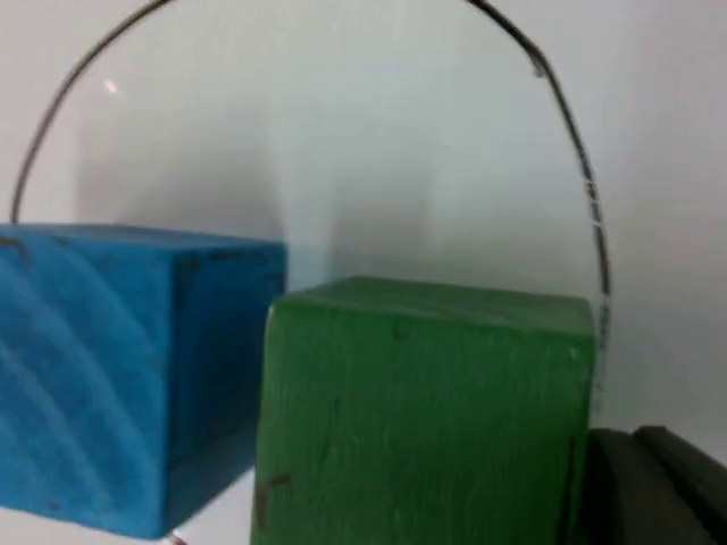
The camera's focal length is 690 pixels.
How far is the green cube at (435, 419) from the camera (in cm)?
10.4
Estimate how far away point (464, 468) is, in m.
0.10
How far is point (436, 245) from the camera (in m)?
0.15
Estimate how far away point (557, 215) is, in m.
0.14
